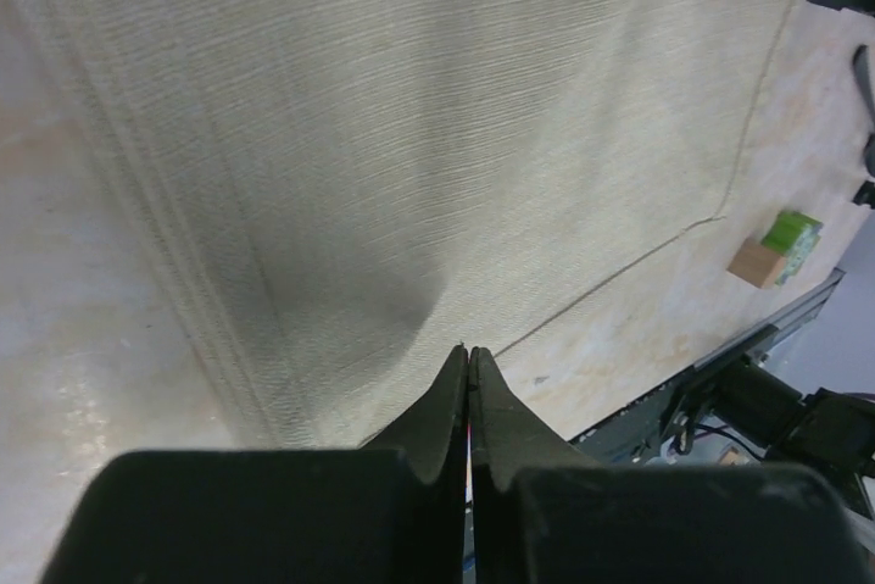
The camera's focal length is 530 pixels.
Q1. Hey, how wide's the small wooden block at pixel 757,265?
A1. It's about 1.1 in across.

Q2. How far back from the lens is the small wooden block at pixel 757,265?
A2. About 13.7 in.

